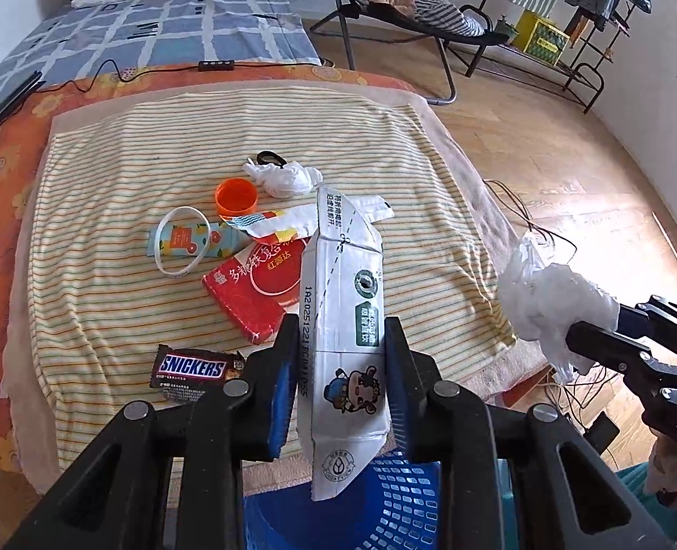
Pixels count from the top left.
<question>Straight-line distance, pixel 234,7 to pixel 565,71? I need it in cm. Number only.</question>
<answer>221.1</answer>
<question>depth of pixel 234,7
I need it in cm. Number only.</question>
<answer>72.4</answer>
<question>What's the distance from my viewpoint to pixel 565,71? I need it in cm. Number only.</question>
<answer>160.6</answer>
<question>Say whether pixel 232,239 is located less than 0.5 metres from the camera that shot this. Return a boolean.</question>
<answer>true</answer>
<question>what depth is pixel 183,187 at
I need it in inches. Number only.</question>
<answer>13.3</answer>
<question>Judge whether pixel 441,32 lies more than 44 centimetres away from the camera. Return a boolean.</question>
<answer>true</answer>
